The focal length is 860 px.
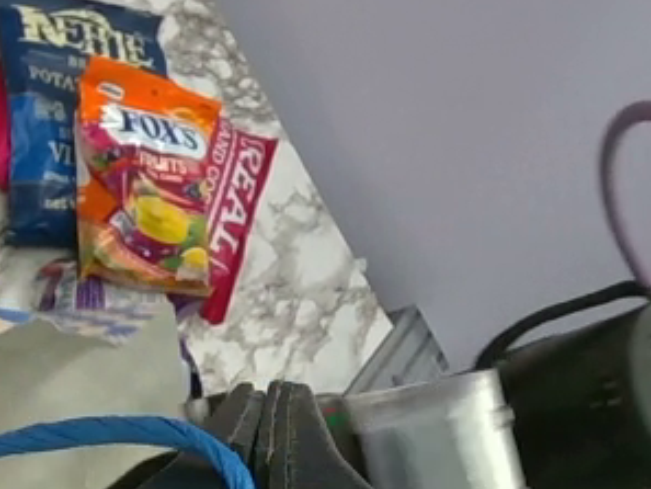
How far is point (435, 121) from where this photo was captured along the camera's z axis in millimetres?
900

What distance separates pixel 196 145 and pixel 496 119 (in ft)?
1.097

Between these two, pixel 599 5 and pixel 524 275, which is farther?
pixel 524 275

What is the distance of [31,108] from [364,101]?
1.320ft

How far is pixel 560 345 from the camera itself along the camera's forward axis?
0.265 meters

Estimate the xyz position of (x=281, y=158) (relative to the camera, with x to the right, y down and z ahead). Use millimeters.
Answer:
(-46, -89, 910)

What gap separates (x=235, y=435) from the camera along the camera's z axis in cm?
11.3

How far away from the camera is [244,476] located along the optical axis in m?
0.095

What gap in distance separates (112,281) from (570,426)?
1.438ft

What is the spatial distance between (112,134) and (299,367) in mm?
313

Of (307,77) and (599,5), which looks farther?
(307,77)

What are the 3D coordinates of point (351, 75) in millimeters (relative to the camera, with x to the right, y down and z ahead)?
(27, -176, 916)

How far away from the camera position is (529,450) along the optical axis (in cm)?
26.2

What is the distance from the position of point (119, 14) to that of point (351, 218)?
37.1cm

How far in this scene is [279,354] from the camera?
80.8cm

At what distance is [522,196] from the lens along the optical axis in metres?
0.896

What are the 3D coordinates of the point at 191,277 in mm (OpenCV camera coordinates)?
(-103, 26, 657)

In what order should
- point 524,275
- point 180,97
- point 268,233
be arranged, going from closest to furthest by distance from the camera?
point 180,97
point 268,233
point 524,275

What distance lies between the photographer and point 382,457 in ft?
0.632

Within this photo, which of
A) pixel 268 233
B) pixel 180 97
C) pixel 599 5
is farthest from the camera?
pixel 268 233

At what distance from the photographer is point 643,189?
839 mm

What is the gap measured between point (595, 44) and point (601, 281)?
0.247m
